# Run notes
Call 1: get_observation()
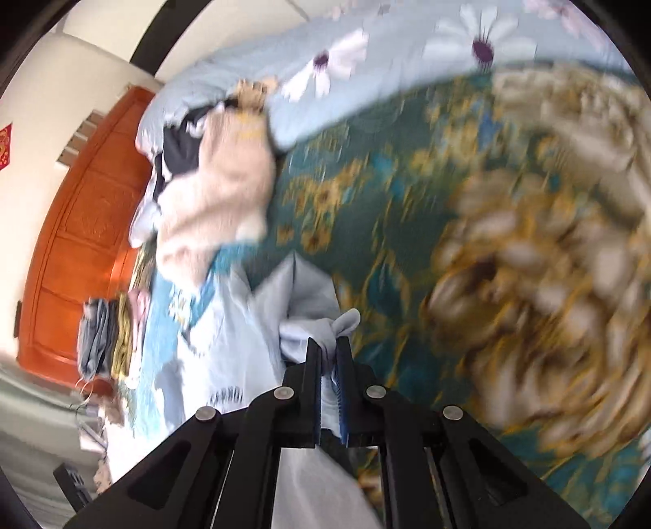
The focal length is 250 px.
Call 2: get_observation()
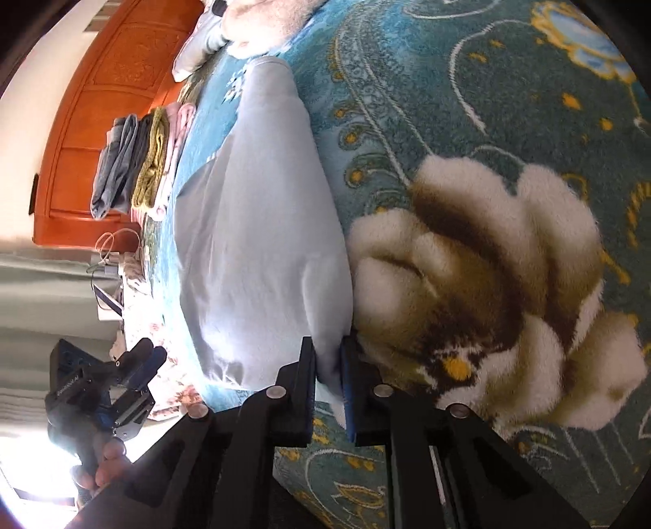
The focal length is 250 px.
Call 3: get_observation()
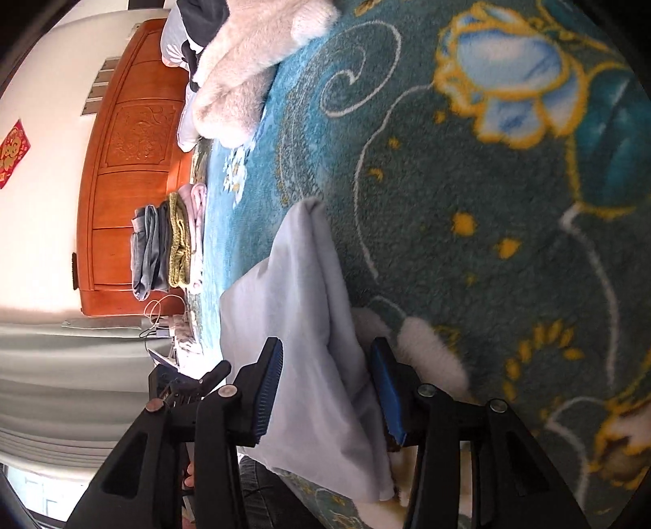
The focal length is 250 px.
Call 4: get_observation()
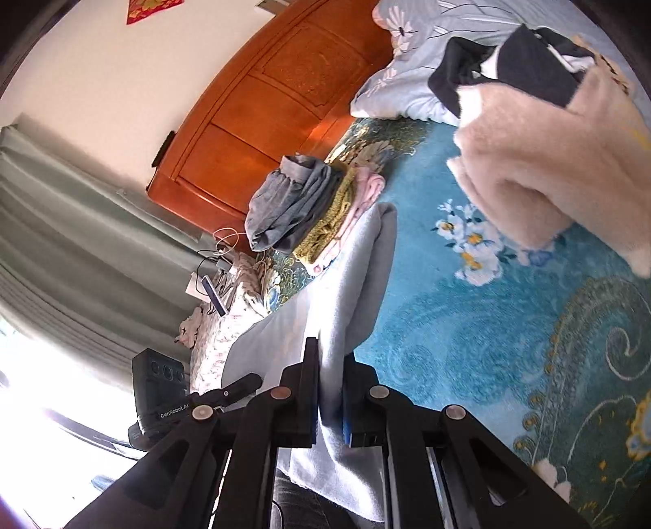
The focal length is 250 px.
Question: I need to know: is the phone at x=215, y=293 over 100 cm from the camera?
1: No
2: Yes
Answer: 1

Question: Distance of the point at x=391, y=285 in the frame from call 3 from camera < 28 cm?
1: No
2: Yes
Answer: 2

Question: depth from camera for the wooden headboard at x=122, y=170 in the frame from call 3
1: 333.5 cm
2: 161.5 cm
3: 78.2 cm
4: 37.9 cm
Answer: 3

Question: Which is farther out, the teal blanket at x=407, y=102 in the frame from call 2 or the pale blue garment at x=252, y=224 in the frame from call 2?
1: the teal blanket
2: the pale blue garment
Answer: 2

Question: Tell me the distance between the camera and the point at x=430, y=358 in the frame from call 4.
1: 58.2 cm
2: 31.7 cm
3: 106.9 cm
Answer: 2

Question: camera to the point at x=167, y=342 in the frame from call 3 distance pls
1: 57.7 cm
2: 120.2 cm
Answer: 2

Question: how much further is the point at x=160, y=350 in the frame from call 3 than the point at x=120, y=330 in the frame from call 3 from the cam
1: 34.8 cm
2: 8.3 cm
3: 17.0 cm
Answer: 3

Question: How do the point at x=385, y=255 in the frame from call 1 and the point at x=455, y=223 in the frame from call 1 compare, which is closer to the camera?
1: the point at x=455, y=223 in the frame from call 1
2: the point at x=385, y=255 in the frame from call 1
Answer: 1

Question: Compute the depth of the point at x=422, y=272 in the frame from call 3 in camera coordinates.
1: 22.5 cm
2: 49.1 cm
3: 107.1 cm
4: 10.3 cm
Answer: 4

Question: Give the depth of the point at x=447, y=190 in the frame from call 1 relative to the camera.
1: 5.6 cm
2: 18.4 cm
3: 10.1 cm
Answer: 2

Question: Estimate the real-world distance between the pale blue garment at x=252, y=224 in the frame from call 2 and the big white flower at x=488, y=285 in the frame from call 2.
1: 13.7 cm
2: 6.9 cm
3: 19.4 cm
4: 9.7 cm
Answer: 1

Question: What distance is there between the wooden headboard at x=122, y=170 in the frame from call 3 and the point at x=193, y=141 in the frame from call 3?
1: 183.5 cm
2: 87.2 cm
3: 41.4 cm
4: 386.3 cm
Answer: 3

